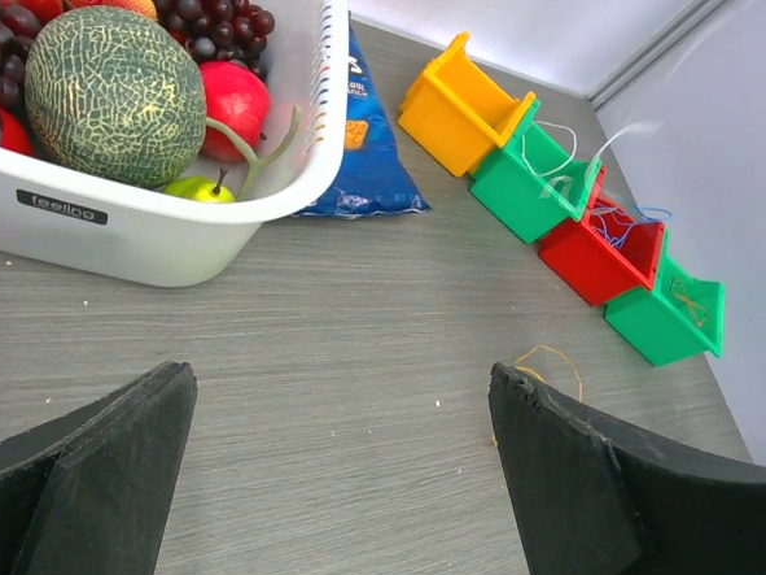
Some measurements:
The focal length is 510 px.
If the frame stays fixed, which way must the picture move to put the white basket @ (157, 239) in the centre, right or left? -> right
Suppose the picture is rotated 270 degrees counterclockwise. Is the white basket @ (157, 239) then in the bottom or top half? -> top
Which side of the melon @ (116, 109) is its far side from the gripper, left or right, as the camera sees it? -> left
